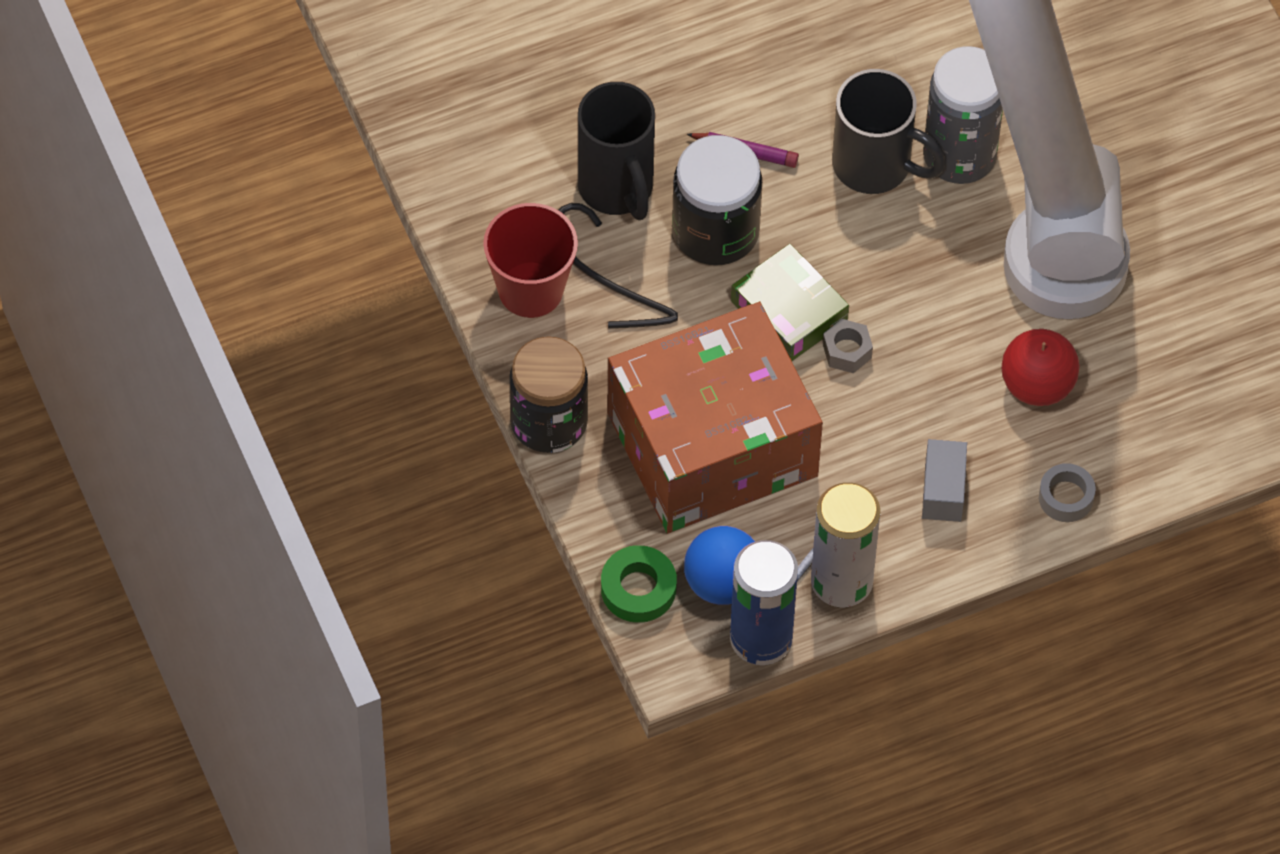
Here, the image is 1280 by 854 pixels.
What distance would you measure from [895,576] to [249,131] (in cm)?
143.7

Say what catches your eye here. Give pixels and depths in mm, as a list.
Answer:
- mug (878, 133): 4939 mm
- cup (530, 257): 4865 mm

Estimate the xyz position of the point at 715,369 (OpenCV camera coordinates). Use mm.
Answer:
(64, -49, 4713)

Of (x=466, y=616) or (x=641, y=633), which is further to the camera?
(x=466, y=616)

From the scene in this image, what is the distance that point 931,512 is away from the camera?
4745 millimetres

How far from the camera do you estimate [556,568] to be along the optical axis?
5691mm

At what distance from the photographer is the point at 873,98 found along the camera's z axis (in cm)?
490.0

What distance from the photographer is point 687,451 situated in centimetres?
467.5

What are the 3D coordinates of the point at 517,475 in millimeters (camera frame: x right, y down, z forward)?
(-127, 50, 5743)

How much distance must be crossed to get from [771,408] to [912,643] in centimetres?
100.1

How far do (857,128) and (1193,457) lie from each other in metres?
0.434

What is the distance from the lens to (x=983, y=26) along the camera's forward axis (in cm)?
449.8

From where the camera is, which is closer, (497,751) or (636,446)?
(636,446)

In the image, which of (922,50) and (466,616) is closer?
(922,50)

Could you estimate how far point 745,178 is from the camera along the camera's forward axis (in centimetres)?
479.8

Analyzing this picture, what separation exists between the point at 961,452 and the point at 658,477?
265 millimetres

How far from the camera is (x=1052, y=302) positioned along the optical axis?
15.844 ft

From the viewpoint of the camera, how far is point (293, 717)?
476.6 centimetres
